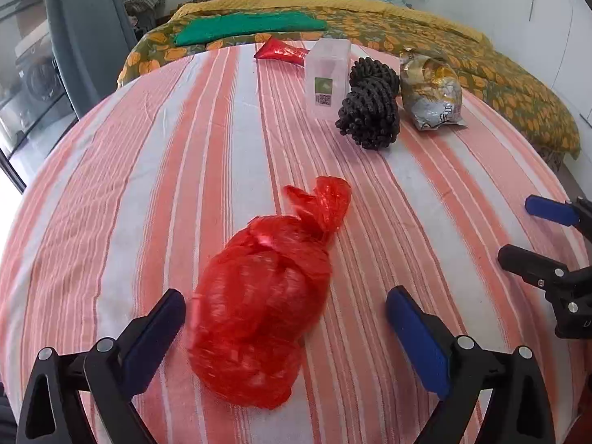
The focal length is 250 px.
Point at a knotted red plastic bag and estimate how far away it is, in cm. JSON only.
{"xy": [262, 310], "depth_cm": 7.9}
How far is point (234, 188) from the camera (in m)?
0.15
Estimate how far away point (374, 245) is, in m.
0.13
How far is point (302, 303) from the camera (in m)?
0.09
